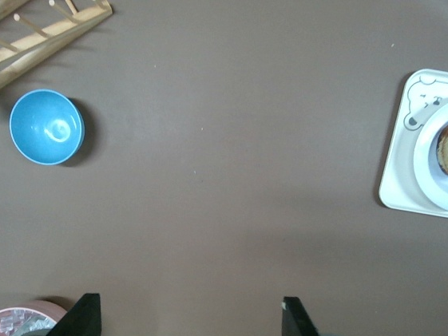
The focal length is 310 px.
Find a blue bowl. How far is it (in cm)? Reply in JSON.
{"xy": [46, 121], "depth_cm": 58.7}
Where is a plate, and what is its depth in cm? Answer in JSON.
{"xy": [444, 189], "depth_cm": 61.2}
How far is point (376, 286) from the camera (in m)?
0.64
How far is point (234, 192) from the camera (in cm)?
62.0
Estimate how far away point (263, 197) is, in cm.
62.0
